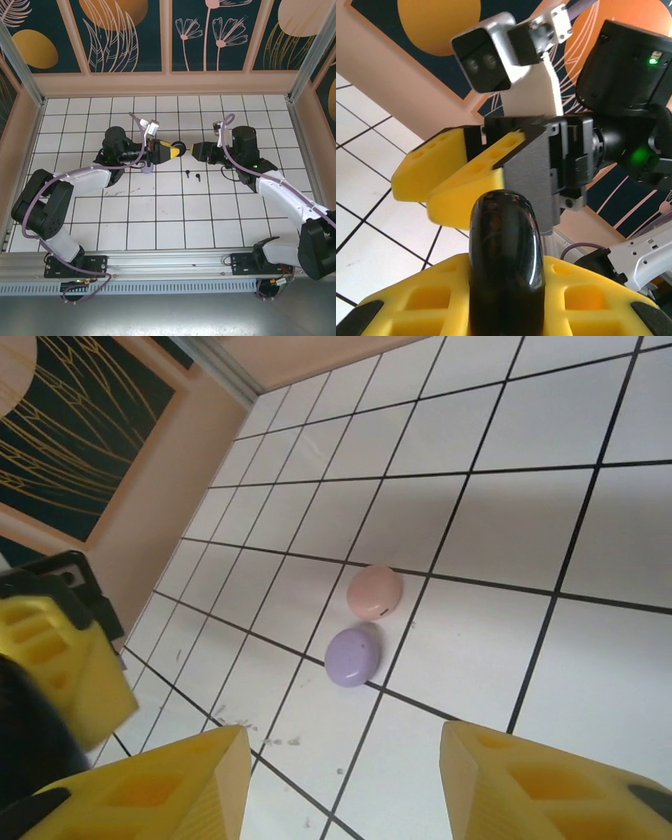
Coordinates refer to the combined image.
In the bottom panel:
* **the lilac case located at (x=352, y=656) depth:** 330 millimetres
* **the pink case located at (x=375, y=591) camera distance:** 347 millimetres
* **est. distance the spot at (x=113, y=386) to the pink case located at (x=375, y=591):** 601 millimetres
* **lens-to-spot at (x=606, y=501) distance:** 274 millimetres
* **the spot at (x=309, y=749) camera range:** 344 millimetres
* **the spot at (x=113, y=386) observed depth:** 661 millimetres
* **straight-line distance the lilac case located at (x=352, y=656) to the spot at (x=309, y=749):** 87 millimetres
